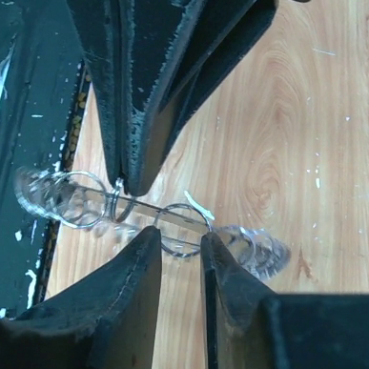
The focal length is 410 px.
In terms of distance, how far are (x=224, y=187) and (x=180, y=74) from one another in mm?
234

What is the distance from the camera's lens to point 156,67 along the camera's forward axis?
0.101 metres

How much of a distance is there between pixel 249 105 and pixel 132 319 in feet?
1.002

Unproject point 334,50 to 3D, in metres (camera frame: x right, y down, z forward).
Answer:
(0.145, -0.129, 0.391)

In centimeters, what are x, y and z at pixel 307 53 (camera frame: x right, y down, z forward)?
(11.8, -12.6, 38.9)

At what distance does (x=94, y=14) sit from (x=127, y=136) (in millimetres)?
36

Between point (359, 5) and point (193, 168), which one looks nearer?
point (193, 168)

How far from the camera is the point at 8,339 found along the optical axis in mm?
41

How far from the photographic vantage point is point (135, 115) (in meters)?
0.115

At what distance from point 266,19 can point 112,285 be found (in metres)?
0.101

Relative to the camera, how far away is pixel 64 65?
0.373 m

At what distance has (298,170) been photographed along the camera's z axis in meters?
0.356

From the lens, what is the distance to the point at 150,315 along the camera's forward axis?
0.124 metres

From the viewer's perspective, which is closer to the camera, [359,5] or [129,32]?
[129,32]

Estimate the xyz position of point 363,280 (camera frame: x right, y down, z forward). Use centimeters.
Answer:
(14.8, 8.0, 33.3)

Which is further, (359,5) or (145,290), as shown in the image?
(359,5)

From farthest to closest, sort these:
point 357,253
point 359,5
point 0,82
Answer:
point 359,5 > point 0,82 > point 357,253

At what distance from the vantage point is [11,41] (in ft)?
1.229

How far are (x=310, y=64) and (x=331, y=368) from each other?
0.393 meters

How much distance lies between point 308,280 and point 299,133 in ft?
0.424

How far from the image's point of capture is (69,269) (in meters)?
0.326

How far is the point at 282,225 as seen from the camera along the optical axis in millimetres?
342

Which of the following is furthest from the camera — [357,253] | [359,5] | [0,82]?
[359,5]
